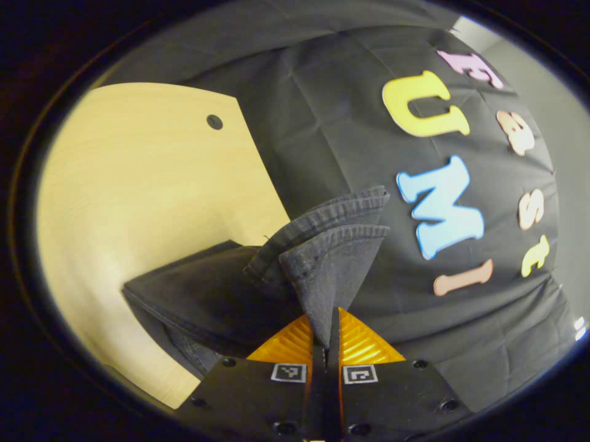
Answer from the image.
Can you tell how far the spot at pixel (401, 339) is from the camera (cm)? roughly 63.5 centimetres
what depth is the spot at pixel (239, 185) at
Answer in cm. roughly 54.3 centimetres
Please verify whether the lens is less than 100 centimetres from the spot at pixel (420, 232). yes
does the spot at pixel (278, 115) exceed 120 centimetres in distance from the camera no
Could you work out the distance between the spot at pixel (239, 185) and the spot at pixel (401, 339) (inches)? roughly 37.5 inches
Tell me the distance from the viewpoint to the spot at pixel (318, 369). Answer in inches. roughly 2.7 inches
